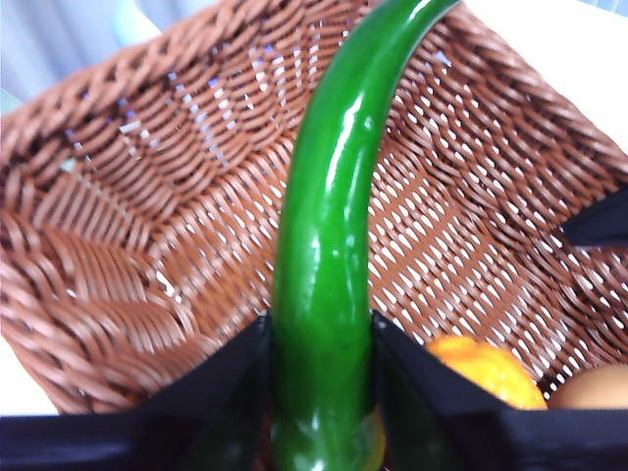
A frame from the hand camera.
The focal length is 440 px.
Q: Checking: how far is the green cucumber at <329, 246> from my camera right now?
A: It's roughly 9.9 centimeters from the lens.
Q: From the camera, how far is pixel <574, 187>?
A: Looks like 21.0 centimeters.
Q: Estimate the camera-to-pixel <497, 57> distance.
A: Depth: 20.8 centimeters.
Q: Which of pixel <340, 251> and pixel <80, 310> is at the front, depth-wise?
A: Pixel <340, 251> is the nearer one.
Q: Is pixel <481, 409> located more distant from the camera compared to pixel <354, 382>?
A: No.
